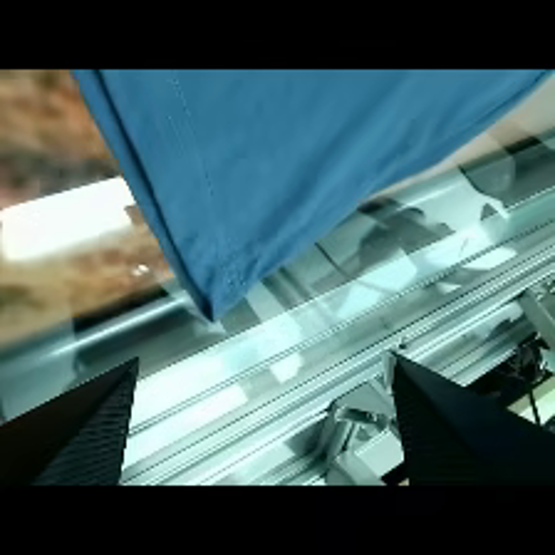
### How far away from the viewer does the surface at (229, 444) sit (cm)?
Depth: 39.2cm.

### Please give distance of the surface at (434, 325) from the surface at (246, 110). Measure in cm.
Just about 25.8cm.

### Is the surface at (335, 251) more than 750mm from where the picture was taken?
No.

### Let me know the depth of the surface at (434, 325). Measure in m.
Roughly 0.437m from the viewpoint.

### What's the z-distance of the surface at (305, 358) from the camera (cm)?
I'd say 38.1cm.

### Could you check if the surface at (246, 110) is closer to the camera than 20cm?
No.

